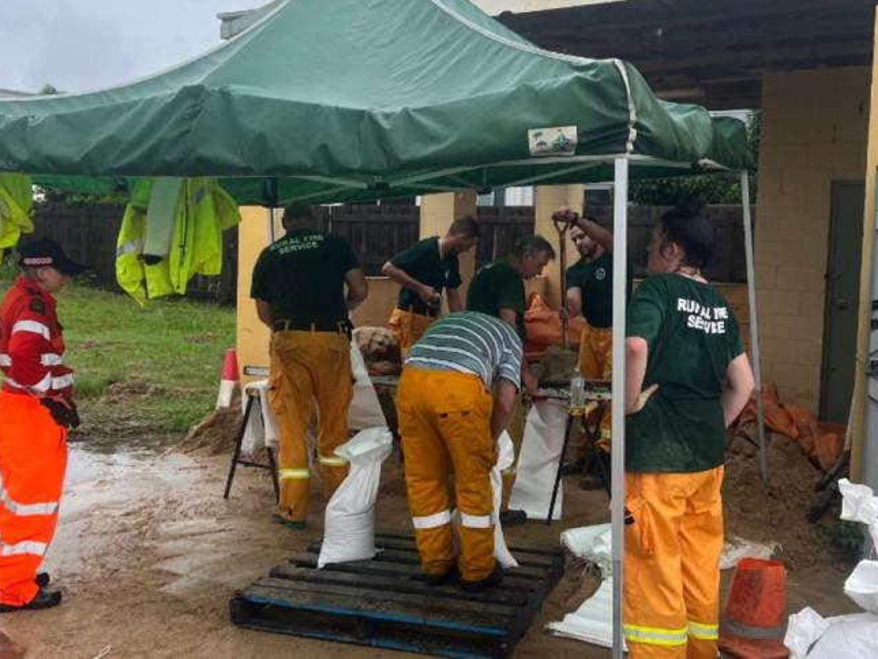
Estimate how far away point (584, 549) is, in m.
5.39
